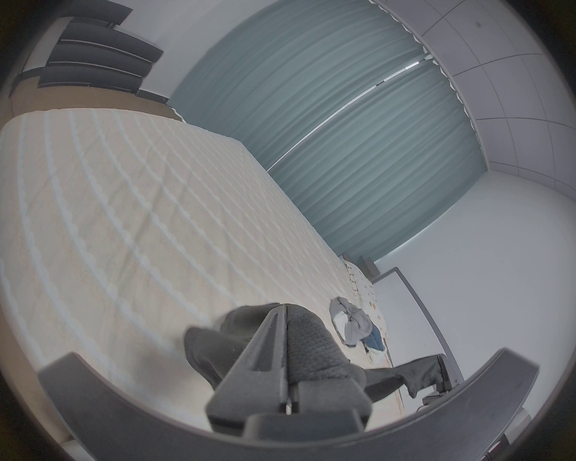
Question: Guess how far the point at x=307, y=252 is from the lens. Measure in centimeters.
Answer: 84.2 cm.

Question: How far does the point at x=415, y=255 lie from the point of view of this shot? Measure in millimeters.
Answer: 1408 mm.

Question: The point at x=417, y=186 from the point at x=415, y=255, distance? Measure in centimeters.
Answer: 77.3 cm.

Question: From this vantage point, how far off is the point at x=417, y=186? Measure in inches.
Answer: 54.7 in.

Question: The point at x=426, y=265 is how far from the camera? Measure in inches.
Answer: 47.9 in.

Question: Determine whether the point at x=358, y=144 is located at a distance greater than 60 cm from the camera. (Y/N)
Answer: Y.

